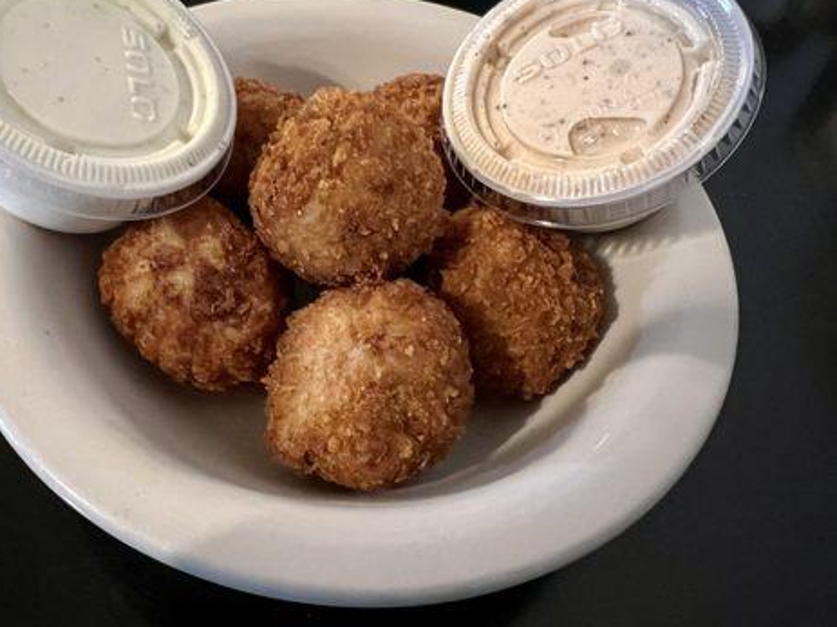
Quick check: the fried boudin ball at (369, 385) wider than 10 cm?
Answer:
no
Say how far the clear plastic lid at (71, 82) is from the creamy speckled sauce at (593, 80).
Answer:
about 11.1 cm
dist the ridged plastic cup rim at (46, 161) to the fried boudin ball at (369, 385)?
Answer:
about 7.7 cm
